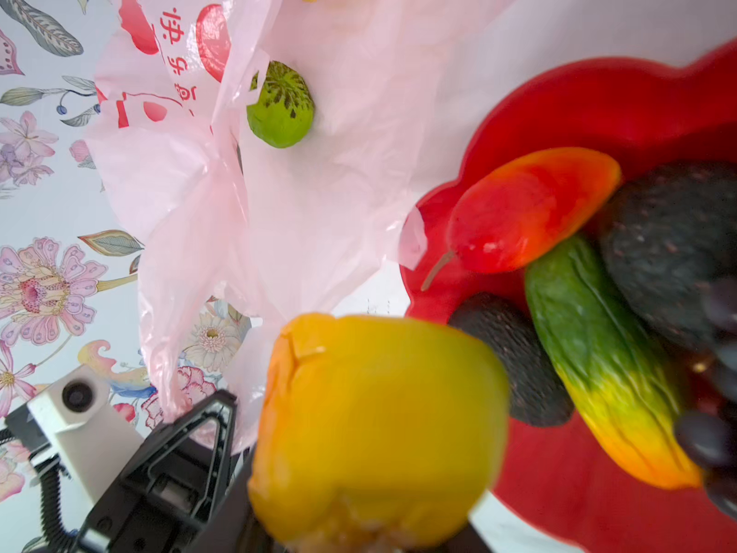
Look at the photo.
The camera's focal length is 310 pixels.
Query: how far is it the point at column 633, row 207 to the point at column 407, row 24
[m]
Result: 0.182 m.
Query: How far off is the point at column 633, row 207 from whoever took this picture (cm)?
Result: 14.0 cm.
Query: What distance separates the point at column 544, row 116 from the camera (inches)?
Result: 6.0 in.
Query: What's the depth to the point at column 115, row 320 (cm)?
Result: 49.1 cm.
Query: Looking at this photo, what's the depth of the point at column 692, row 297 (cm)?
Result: 13.4 cm.
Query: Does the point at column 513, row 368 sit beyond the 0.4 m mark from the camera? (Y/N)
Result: N.
